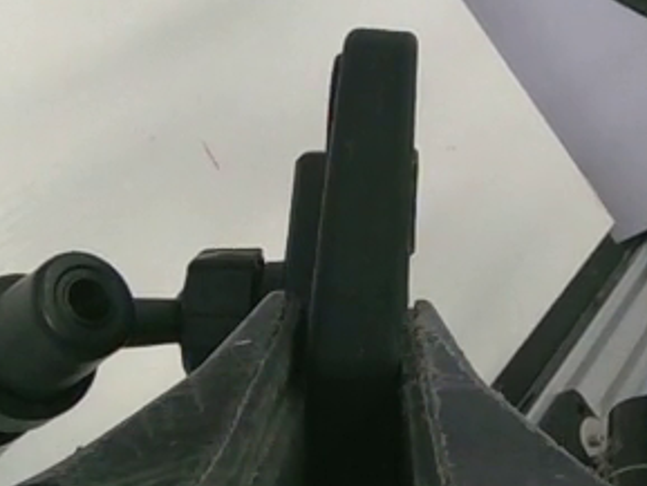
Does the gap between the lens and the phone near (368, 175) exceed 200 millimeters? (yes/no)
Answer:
no
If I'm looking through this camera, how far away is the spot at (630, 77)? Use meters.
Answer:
roughly 0.728 meters
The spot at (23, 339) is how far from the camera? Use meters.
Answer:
roughly 0.306 meters
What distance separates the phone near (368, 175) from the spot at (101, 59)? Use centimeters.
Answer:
roughly 40.6 centimeters
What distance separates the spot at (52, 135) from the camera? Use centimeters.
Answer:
roughly 48.1 centimeters
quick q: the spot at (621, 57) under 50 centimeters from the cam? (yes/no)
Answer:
no
